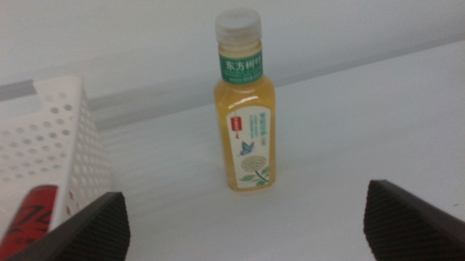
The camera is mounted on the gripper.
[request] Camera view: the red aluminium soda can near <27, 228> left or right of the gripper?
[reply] left
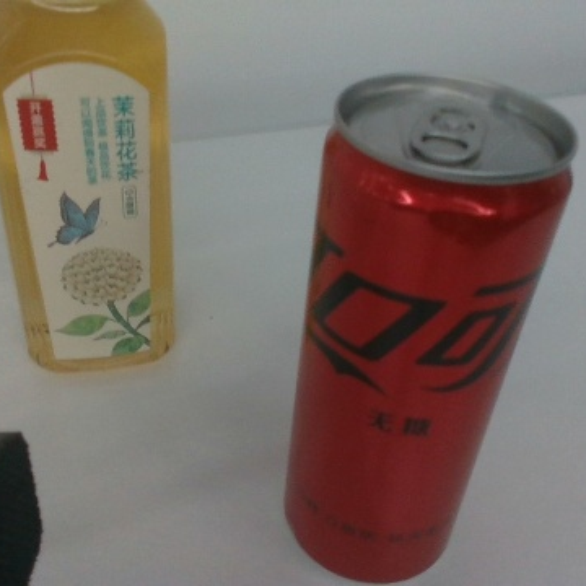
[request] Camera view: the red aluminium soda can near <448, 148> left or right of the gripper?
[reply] right
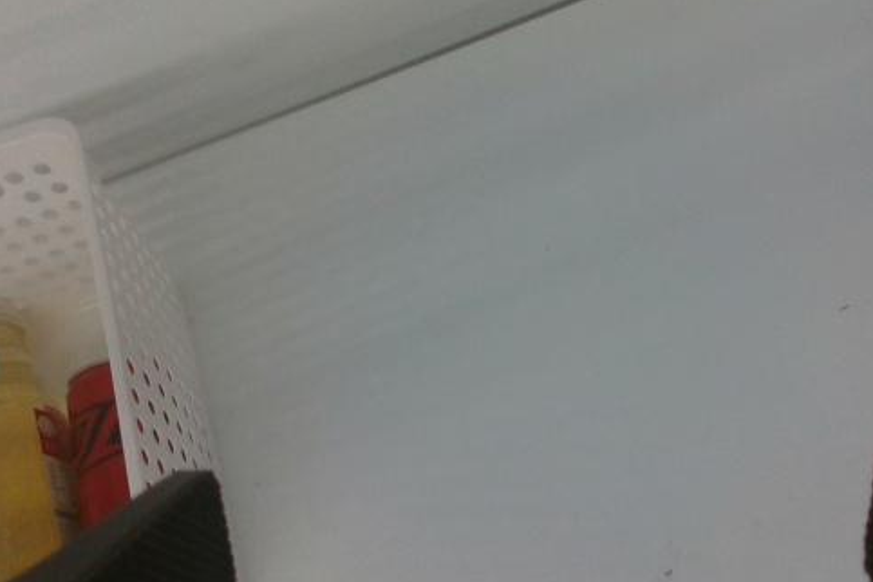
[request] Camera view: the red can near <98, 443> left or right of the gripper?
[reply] left
